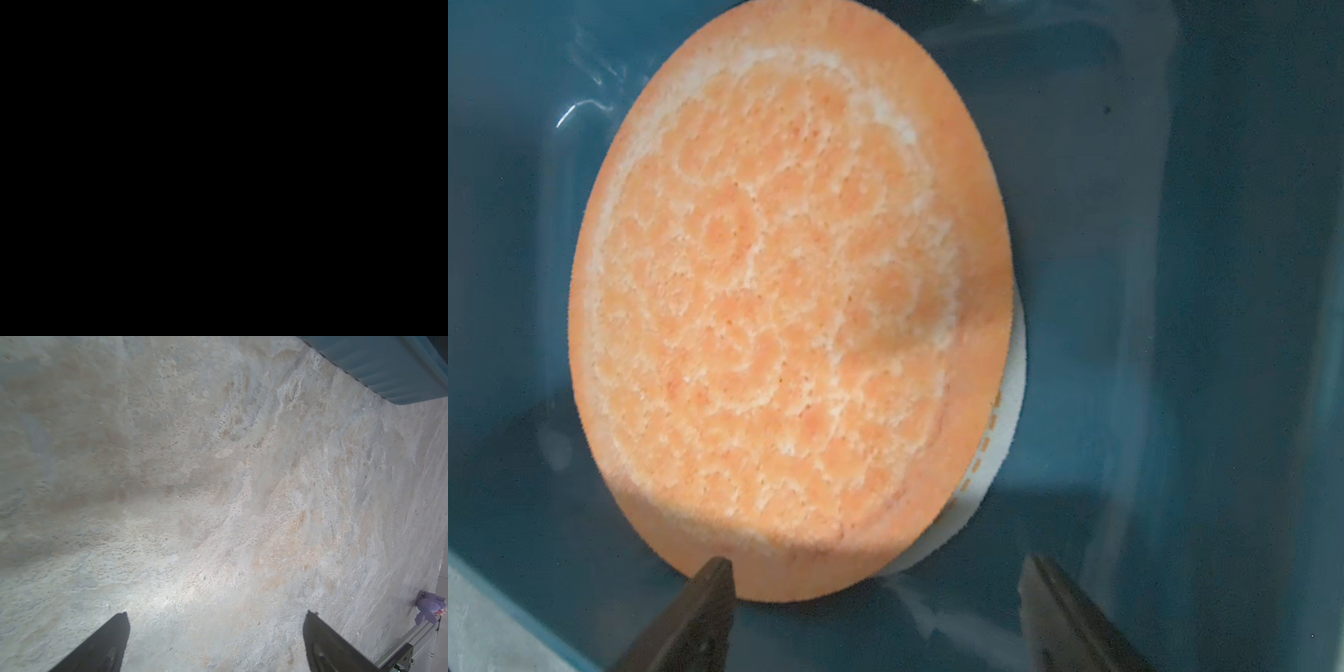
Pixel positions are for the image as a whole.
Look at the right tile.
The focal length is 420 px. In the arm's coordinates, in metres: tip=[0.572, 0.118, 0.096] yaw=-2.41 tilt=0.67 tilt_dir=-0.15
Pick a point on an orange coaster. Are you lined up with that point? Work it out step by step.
Orange coaster: at (789, 300)
Going straight down, the gripper lands at: (945, 501)
Offset right in the picture ≈ -0.055 m
Offset up in the picture ≈ 0.061 m
Picture right, in the arm's axes = (cos(yaw), sin(yaw)) = (cos(-2.41), sin(-2.41)) = (-0.744, -0.668)
Picture up, in the arm's axes = (-sin(yaw), cos(yaw)) = (0.668, -0.744)
Move = offset right × picture right + offset up × picture up = -0.055 × (-0.744, -0.668) + 0.061 × (0.668, -0.744) = (0.082, -0.009) m
Target = tip + move = (0.572, 0.118) + (0.082, -0.009) = (0.654, 0.109) m
Length of the move = √(0.082² + (-0.009)²) = 0.082 m
Lined up (within 0.02 m)? 0.082 ≥ 0.02, so no
